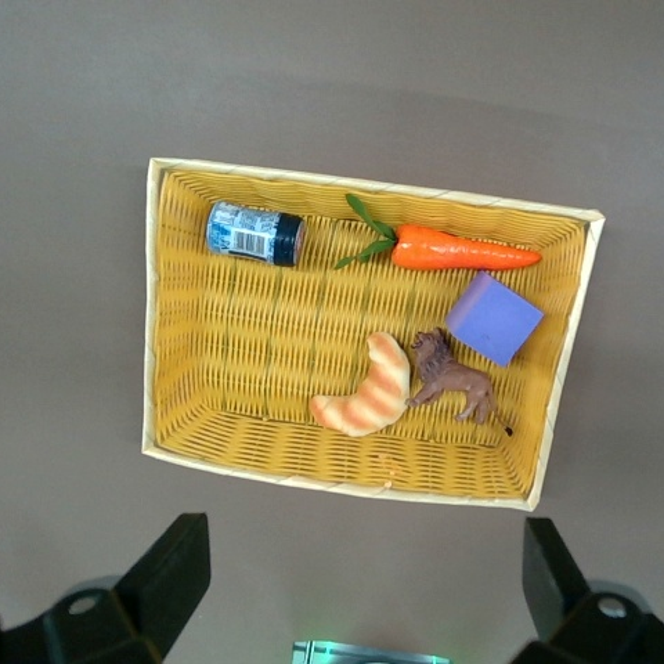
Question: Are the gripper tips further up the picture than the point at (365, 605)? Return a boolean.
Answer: true

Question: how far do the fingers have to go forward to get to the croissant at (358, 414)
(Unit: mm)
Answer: 358 millimetres

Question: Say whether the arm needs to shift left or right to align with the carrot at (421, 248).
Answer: right

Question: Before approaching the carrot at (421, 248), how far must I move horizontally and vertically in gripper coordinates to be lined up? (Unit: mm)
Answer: right 26 millimetres, up 99 millimetres

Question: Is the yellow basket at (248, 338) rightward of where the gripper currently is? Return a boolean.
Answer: false

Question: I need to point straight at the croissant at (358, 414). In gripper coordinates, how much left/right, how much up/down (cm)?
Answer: left 3.3 centimetres, down 6.1 centimetres

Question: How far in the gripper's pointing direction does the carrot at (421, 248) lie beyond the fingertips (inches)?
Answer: 13.3 inches

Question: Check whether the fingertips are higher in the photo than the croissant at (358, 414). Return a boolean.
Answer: false

